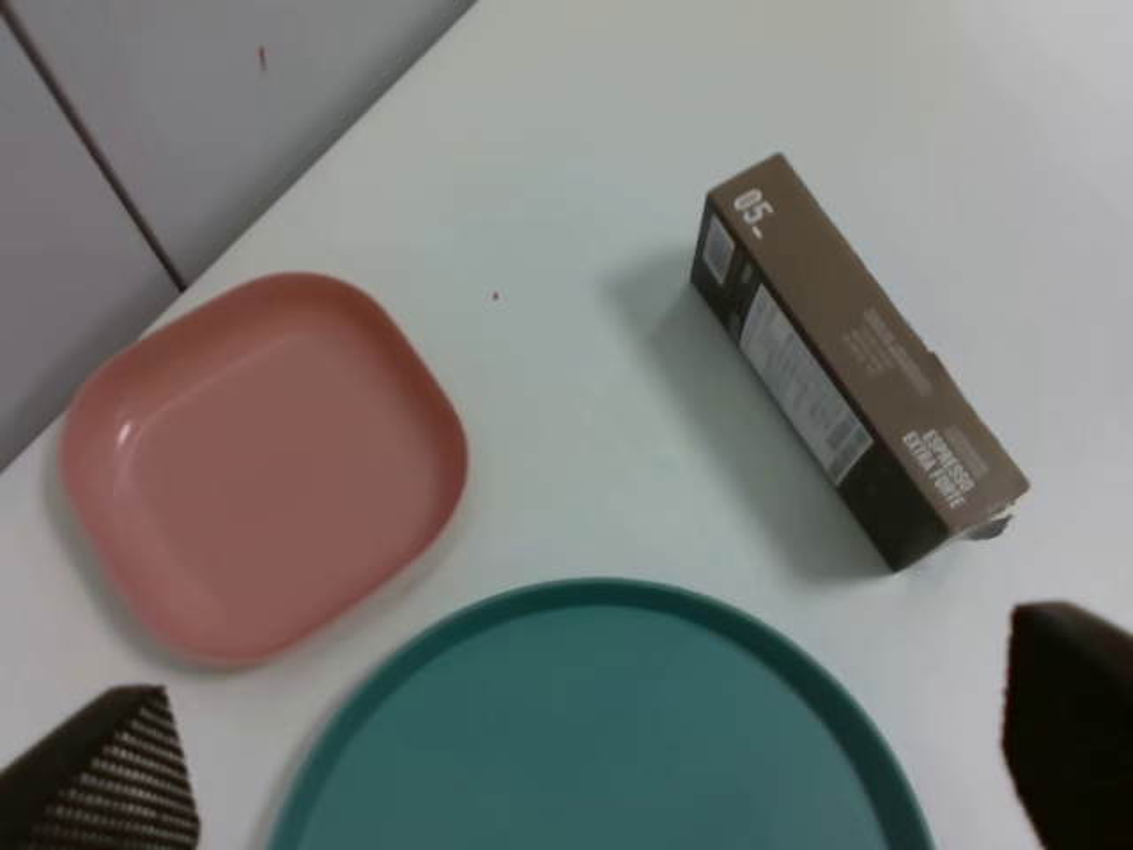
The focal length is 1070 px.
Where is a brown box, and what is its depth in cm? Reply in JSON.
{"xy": [923, 473], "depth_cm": 35.5}
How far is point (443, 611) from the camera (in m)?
0.384
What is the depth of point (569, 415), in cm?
41.5
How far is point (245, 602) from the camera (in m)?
0.379
